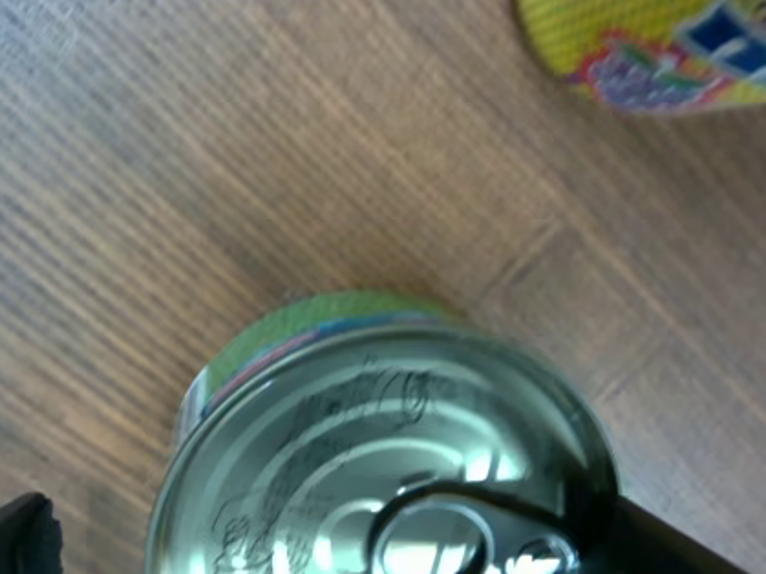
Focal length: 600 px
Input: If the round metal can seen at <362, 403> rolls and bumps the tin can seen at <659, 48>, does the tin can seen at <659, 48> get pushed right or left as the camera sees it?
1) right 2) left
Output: 1
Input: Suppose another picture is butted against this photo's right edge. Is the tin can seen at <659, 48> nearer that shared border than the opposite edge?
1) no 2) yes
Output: 2
